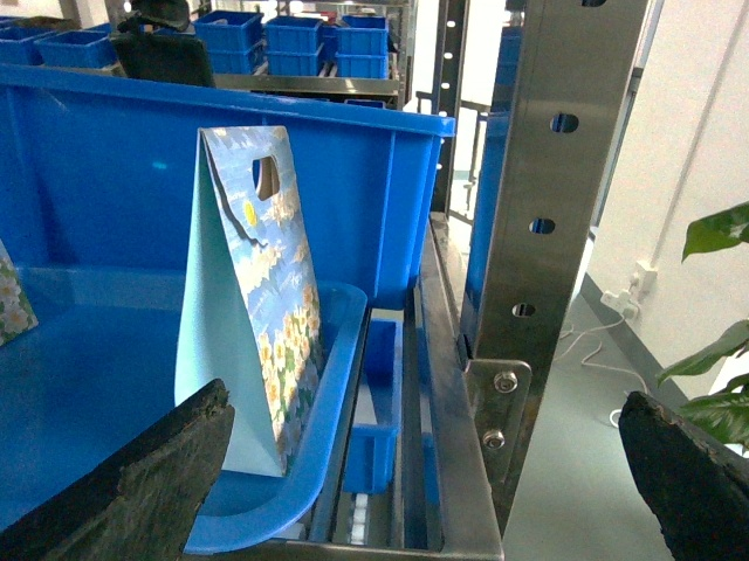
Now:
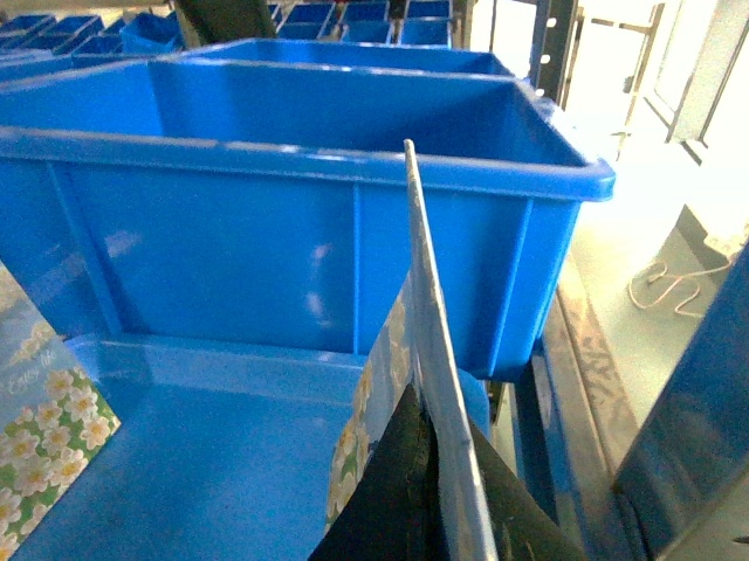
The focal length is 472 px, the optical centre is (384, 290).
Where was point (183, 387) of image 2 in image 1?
[101, 308]
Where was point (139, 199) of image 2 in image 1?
[82, 126]
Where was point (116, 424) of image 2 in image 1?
[34, 322]
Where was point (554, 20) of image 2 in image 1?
[445, 81]
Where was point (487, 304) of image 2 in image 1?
[367, 225]
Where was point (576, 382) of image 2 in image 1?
[442, 296]
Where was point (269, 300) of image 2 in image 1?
[188, 224]
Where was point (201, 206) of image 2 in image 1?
[136, 134]
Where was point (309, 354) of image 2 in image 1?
hidden
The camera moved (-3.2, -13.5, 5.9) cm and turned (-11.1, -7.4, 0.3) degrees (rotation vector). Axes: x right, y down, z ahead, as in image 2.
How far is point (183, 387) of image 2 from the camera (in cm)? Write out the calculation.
Same point in image 1: (101, 308)
Lens distortion: small
With the camera's turn undone = (101, 308) rotated by (11.1, 7.4, -0.3) degrees = (176, 219)
Disparity in y = 219 - 387 = -168 px
Pixels from centre = 219 - 290 = -71 px
Depth = (focal length · move down - pixels from centre · move ahead) / disparity = (472 · (-13.5) - (-71) · 5.9) / (-168) = (-6372 - (-418.9)) / (-168) = -5953.1 / (-168) = 35.4 cm
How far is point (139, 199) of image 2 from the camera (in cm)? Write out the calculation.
Same point in image 1: (82, 126)
Lens distortion: small
With the camera's turn undone = (82, 126) rotated by (11.1, 7.4, -0.3) degrees = (139, 33)
Disparity in y = 33 - 199 = -166 px
Pixels from centre = 33 - 290 = -257 px
Depth = (focal length · move down - pixels from centre · move ahead) / disparity = (472 · (-13.5) - (-257) · 5.9) / (-166) = (-6372 - (-1516.3)) / (-166) = -4855.7 / (-166) = 29.3 cm
